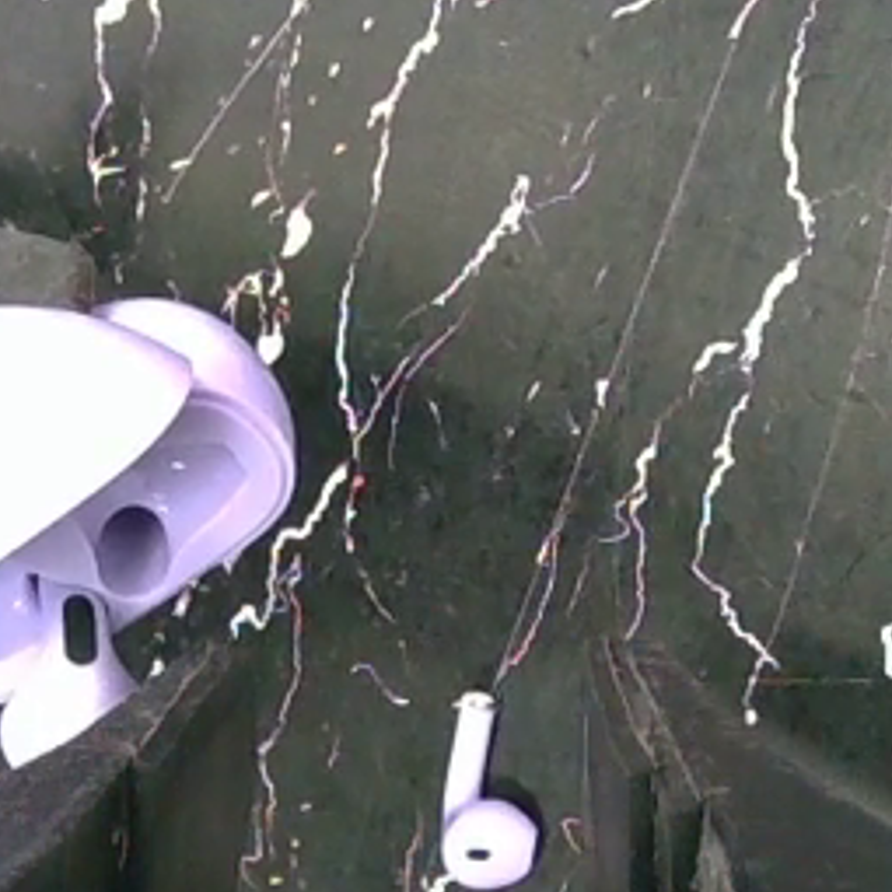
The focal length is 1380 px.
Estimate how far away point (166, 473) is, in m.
0.132
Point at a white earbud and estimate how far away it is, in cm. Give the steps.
Location: (491, 841)
Endpoints: (489, 694), (489, 890)
Span in the image = 890 - 694 = 196 px
True span ≈ 3.3 cm
Distance = focal length × true span / span in the image = 1380 × 3.3 / 196 = 23.2 cm
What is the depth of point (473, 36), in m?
0.243
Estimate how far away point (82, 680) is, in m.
0.131
